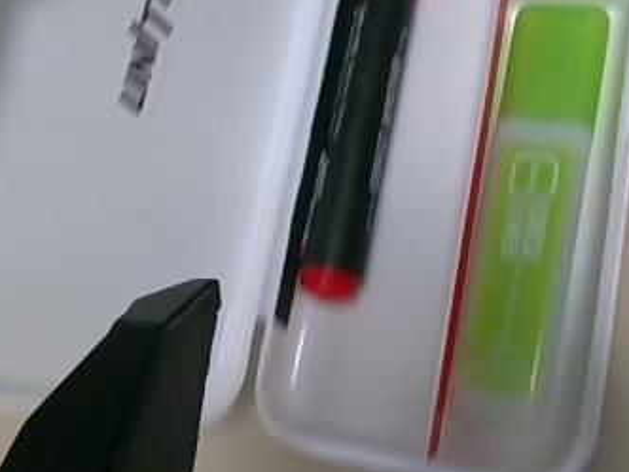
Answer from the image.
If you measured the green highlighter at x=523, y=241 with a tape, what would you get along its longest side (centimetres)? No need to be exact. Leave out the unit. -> 11
